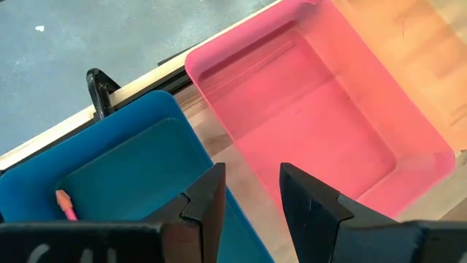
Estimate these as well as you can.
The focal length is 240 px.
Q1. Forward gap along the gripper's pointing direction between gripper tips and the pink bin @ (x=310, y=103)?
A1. Estimated 212 millimetres.

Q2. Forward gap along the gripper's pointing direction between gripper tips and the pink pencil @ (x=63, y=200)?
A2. Estimated 133 millimetres.

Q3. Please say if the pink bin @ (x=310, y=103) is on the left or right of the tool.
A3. The pink bin @ (x=310, y=103)? right.

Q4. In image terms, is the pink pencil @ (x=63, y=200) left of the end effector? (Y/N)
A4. Y.

